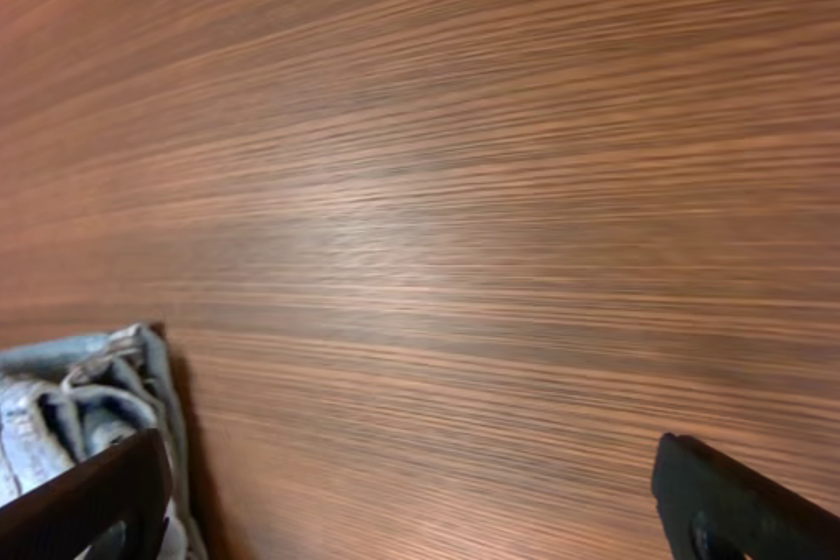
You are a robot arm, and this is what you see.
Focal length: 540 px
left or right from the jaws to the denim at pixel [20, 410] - left
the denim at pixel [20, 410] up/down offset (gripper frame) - down 0.101 meters
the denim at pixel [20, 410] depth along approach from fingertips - 0.130 meters
